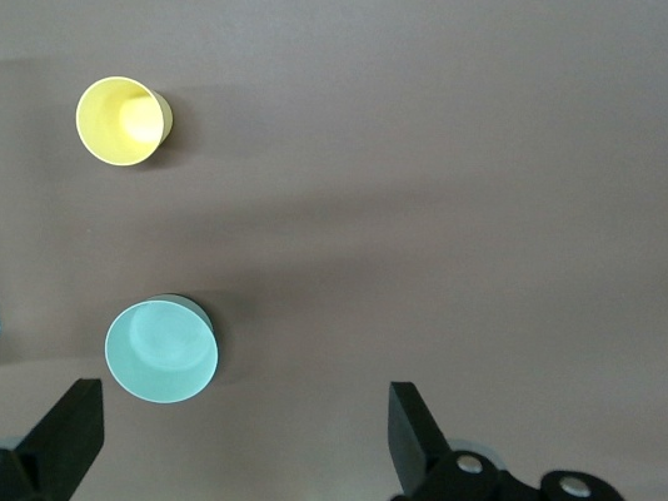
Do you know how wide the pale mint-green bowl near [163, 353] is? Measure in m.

I'd estimate 0.117 meters.

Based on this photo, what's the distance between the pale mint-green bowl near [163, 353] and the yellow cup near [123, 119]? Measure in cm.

Around 27.1 centimeters.

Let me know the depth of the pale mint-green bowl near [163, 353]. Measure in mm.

Somewhere near 562 millimeters.

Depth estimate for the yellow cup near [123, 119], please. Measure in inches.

Looks like 18.9 inches.

